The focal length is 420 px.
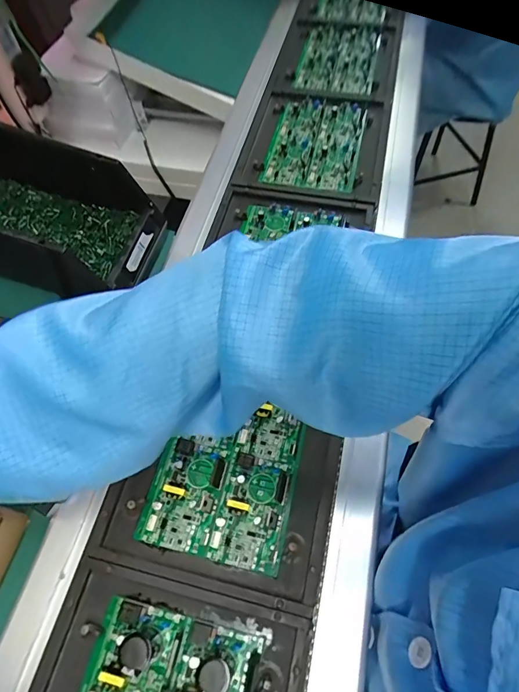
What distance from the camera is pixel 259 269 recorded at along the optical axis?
25.8 centimetres

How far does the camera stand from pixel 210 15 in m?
0.87

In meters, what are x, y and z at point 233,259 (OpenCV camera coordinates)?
(-0.017, -0.055, 0.265)

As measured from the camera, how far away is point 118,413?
0.27m

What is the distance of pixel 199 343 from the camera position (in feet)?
0.88

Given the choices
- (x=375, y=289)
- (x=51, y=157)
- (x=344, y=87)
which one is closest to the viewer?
(x=375, y=289)

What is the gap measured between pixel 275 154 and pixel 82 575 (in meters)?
0.65

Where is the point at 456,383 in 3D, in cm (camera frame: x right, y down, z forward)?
(10.7, 2.0, 22.8)

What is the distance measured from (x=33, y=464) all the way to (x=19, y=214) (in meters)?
0.43

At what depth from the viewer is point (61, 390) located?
261 millimetres

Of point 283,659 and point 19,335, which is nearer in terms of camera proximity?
point 19,335

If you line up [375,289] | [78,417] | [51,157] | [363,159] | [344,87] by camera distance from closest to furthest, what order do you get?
[375,289] → [78,417] → [51,157] → [363,159] → [344,87]

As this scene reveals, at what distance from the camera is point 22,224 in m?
0.56

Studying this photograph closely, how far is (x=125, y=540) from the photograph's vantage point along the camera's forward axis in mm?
429

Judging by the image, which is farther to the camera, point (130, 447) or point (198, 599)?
point (198, 599)

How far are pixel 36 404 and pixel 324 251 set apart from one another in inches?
7.98

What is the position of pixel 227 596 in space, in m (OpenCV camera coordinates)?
(-0.031, 0.238, 0.396)

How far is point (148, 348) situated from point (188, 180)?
2.299ft

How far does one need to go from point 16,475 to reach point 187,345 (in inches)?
5.36

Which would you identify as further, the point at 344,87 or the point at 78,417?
the point at 344,87

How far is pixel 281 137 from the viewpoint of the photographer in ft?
2.34

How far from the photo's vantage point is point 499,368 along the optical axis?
0.21m

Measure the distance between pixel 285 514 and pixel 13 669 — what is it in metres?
0.29
